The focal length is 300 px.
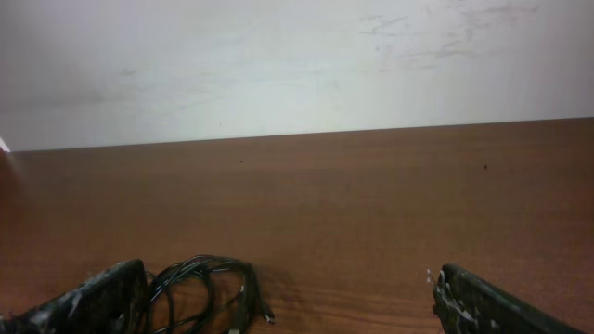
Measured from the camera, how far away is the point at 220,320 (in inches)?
11.11

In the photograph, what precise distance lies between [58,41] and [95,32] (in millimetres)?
106

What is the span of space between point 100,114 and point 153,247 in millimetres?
510

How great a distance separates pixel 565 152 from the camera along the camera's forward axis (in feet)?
1.430

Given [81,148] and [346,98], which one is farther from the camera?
[81,148]

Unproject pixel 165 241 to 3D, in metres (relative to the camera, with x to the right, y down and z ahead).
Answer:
(-0.171, 0.100, 0.398)

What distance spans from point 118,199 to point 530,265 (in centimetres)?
58.0

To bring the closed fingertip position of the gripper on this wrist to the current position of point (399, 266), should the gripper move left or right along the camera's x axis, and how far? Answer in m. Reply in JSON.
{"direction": "right", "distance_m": 0.107}

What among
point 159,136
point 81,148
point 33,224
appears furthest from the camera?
point 81,148

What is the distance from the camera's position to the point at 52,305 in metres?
0.063

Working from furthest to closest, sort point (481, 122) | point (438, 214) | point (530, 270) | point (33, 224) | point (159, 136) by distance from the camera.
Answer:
point (159, 136) → point (481, 122) → point (33, 224) → point (438, 214) → point (530, 270)

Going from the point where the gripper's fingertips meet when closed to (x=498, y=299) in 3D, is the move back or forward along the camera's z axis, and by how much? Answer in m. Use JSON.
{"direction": "back", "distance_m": 0.026}

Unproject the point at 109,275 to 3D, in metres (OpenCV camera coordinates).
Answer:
(-0.048, 0.028, 0.078)

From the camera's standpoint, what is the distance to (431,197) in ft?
1.291

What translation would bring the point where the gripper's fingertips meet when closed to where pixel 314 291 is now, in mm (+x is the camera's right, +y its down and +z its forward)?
(19, 88, 199)

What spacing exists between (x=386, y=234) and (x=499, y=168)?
0.216m

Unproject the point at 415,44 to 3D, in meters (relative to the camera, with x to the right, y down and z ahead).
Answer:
(0.210, -0.213, 0.520)

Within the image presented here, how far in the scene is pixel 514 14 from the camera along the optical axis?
47.0 cm

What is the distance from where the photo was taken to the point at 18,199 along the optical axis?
0.577 meters

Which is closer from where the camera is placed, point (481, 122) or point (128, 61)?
point (481, 122)

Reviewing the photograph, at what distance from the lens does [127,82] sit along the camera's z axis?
26.61 inches

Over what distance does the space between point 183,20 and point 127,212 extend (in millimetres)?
376

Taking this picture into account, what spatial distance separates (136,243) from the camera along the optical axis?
0.404m

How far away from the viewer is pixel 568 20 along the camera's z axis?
460 millimetres

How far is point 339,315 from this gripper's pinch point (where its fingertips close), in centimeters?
20.3

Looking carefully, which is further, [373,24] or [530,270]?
[373,24]

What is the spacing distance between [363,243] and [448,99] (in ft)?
1.192
